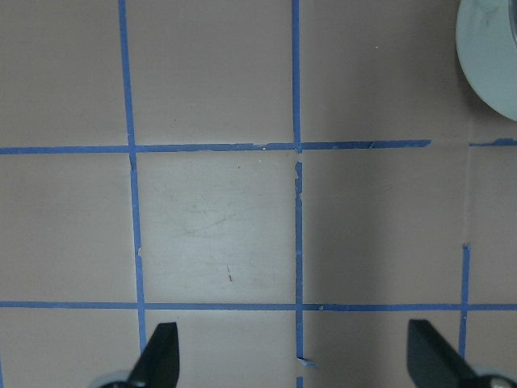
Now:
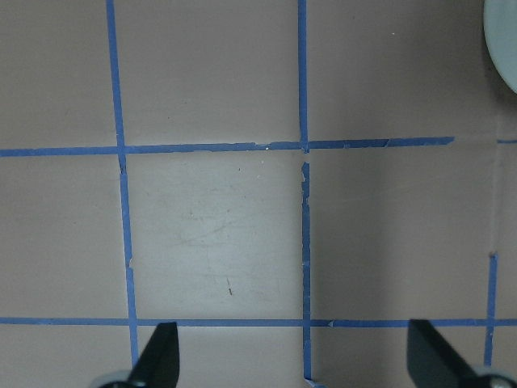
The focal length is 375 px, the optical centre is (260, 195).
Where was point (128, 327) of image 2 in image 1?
[136, 311]
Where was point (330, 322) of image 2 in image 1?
[321, 306]
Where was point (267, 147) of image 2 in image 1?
[264, 147]
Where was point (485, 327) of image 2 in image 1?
[459, 311]
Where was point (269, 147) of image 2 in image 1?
[266, 147]
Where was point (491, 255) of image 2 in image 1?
[464, 246]
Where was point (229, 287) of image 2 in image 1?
[229, 274]
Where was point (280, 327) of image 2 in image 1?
[275, 311]
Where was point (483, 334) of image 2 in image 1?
[458, 318]
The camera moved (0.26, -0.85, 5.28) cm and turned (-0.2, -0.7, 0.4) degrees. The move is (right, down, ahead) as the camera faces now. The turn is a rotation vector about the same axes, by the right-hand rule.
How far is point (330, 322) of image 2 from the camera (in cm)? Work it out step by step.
Match in image 1: (321, 306)
Lens distortion: small
With the camera's turn undone = (321, 306) rotated by (0.2, 0.7, -0.4) degrees = (326, 304)
Disparity in y = 304 - 322 = -18 px
Pixels from centre = 304 - 195 = 109 px
Depth = (focal length · move down - pixels from centre · move ahead) / disparity = (375 · (-0.85) - 109 · 5.28) / (-18) = (-318.75 - 575.52) / (-18) = -894.27 / (-18) = 49.7 cm
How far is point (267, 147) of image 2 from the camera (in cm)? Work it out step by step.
Match in image 1: (264, 147)
Lens distortion: small
With the camera's turn undone = (264, 147) rotated by (0.2, 0.7, -0.4) degrees = (268, 146)
Disparity in x = 268 - 267 = 1 px, too small to triangulate
Depth ≈ 47.8 cm
